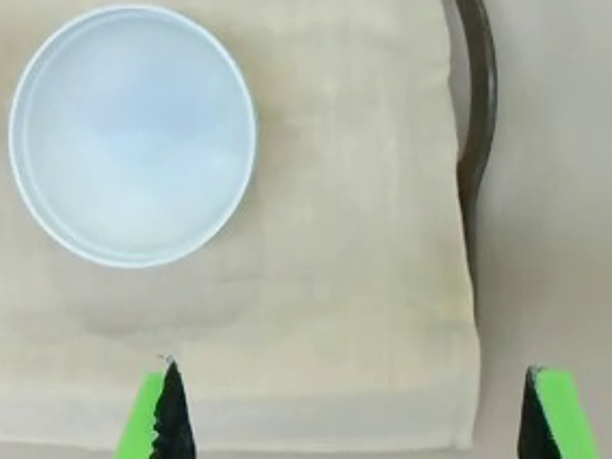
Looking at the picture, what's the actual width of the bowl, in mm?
118

